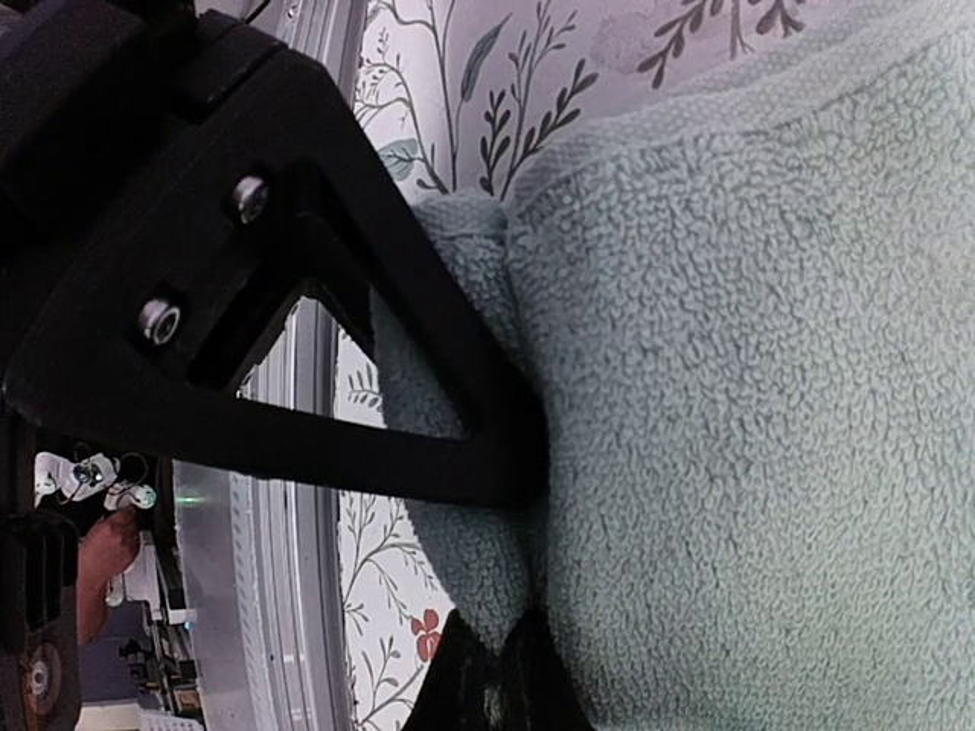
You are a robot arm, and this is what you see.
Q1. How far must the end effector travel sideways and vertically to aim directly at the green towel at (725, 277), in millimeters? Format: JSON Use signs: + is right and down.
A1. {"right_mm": 32, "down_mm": -69}

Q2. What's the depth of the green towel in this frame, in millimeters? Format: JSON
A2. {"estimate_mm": 67}

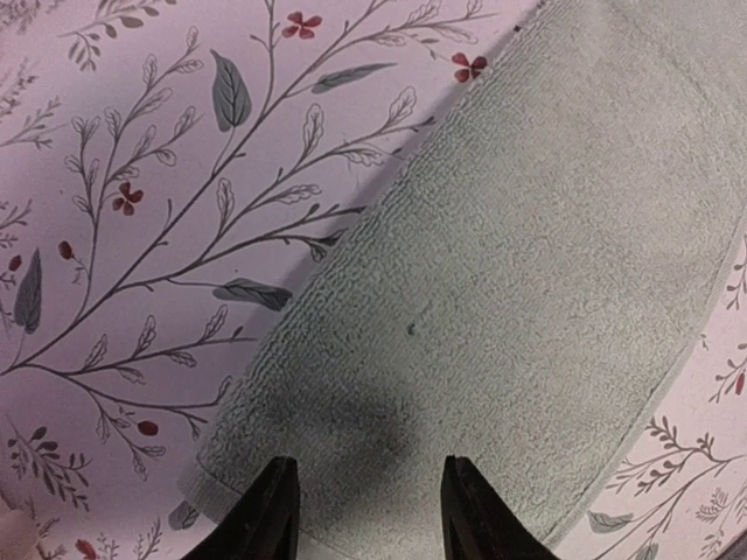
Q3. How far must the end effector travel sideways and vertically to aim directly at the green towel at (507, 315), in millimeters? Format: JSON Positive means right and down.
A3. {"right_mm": 43, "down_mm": -24}

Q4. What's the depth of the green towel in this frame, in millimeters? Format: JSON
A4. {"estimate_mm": 120}

